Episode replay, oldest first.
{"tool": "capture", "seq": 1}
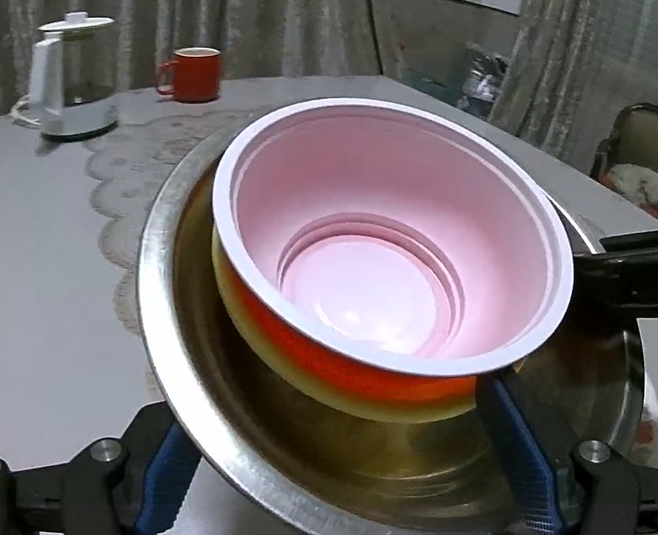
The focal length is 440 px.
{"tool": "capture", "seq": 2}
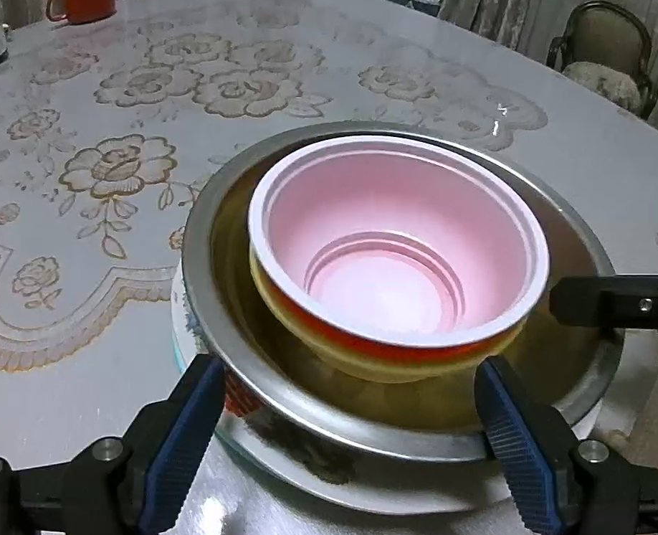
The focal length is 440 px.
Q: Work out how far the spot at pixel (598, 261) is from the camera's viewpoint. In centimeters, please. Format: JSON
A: {"estimate_cm": 16.8}
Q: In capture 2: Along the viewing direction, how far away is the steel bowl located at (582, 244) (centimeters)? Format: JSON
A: {"estimate_cm": 17.7}
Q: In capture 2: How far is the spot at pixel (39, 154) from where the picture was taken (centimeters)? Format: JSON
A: {"estimate_cm": 29.9}
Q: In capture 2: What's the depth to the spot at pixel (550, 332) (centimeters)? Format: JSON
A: {"estimate_cm": 16.4}
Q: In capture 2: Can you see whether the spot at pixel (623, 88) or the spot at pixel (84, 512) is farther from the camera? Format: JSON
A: {"estimate": "spot at pixel (623, 88)"}
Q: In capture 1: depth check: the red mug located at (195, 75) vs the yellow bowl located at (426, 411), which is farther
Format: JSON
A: {"estimate": "red mug"}
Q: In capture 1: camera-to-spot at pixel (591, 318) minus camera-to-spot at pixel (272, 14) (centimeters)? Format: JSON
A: {"estimate_cm": -161.2}
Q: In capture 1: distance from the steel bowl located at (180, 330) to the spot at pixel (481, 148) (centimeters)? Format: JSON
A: {"estimate_cm": 13.0}
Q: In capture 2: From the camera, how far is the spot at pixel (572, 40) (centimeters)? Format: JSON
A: {"estimate_cm": 172.9}
